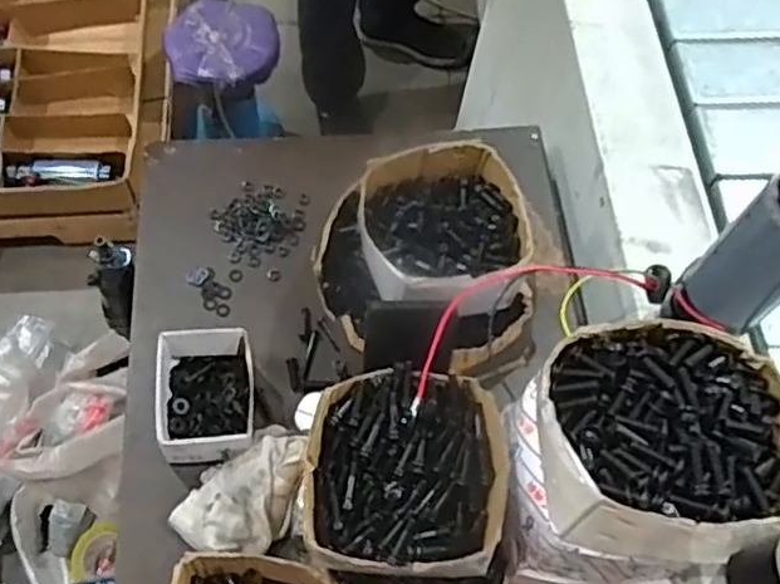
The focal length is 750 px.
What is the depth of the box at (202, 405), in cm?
74.7
